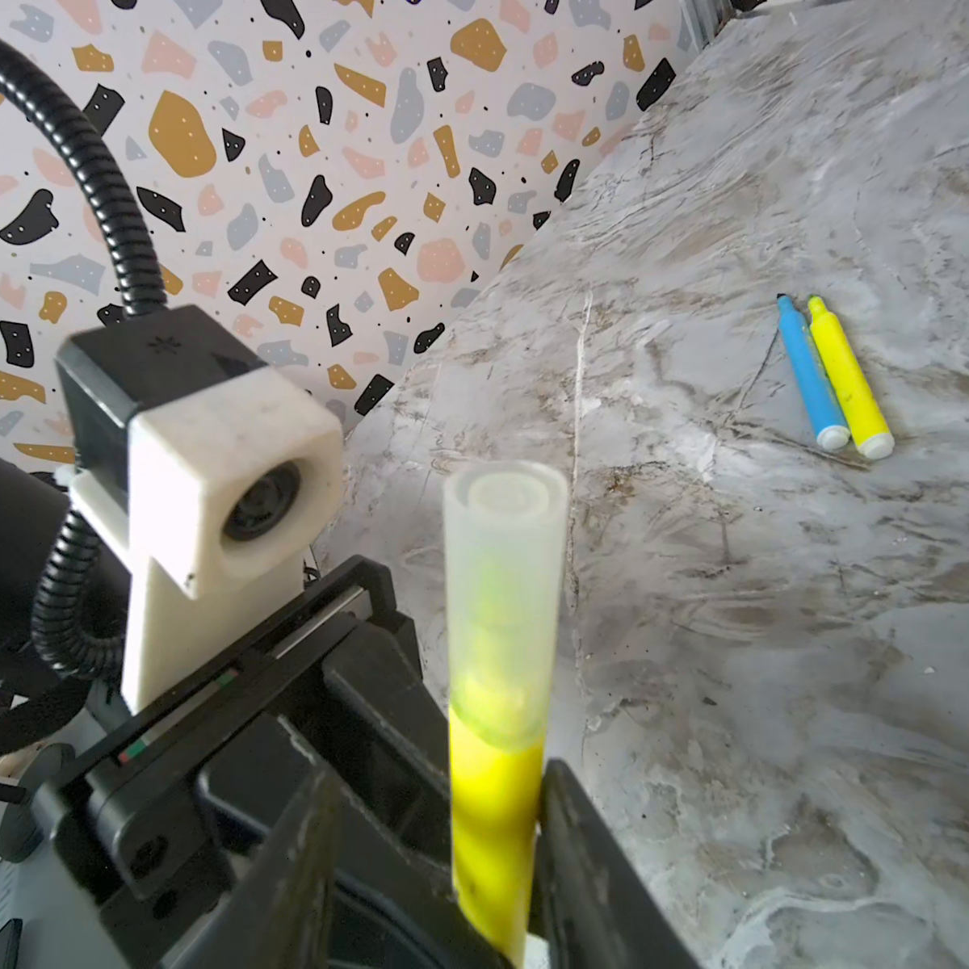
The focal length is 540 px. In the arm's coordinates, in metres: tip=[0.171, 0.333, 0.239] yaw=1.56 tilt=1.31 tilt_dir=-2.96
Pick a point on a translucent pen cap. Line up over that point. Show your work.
Translucent pen cap: pixel (484, 580)
Going straight down, the gripper lands at: (454, 800)
Error right in the picture ~ 0.032 m
Error up in the picture ~ 0.009 m
Picture right, in the arm's axes = (cos(yaw), sin(yaw)) = (cos(1.56), sin(1.56)) = (0.011, 1.000)
Picture up, in the arm's axes = (-sin(yaw), cos(yaw)) = (-1.000, 0.011)
Move = error right * picture right + error up * picture up = 0.032 * (0.011, 1.000) + 0.009 * (-1.000, 0.011) = (-0.009, 0.032) m
Goal = tip + move = (0.171, 0.333) + (-0.009, 0.032) = (0.162, 0.365) m
Distance to move = sqrt((-0.009)**2 + 0.032**2) = 0.033 m
Lined up to begin with (within 0.02 m)? 0.033 >= 0.02, so no
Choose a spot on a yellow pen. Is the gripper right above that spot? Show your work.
Yellow pen: pixel (872, 435)
Going straight down, the gripper lands at: (454, 800)
Error right in the picture ~ 0.138 m
Error up in the picture ~ 0.182 m
Picture right, in the arm's axes = (cos(yaw), sin(yaw)) = (cos(1.56), sin(1.56)) = (0.011, 1.000)
Picture up, in the arm's axes = (-sin(yaw), cos(yaw)) = (-1.000, 0.011)
Move = error right * picture right + error up * picture up = 0.138 * (0.011, 1.000) + 0.182 * (-1.000, 0.011) = (-0.180, 0.140) m
Goal = tip + move = (0.171, 0.333) + (-0.180, 0.140) = (-0.009, 0.473) m
Distance to move = sqrt((-0.180)**2 + 0.140**2) = 0.228 m
Lined up (within 0.02 m)? 0.228 >= 0.02, so no
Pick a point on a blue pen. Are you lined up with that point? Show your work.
Blue pen: pixel (813, 381)
Going straight down, the gripper lands at: (454, 800)
Error right in the picture ~ 0.132 m
Error up in the picture ~ 0.228 m
Picture right, in the arm's axes = (cos(yaw), sin(yaw)) = (cos(1.56), sin(1.56)) = (0.011, 1.000)
Picture up, in the arm's axes = (-sin(yaw), cos(yaw)) = (-1.000, 0.011)
Move = error right * picture right + error up * picture up = 0.132 * (0.011, 1.000) + 0.228 * (-1.000, 0.011) = (-0.227, 0.135) m
Goal = tip + move = (0.171, 0.333) + (-0.227, 0.135) = (-0.056, 0.468) m
Distance to move = sqrt((-0.227)**2 + 0.135**2) = 0.264 m
Lined up (within 0.02 m)? 0.264 >= 0.02, so no
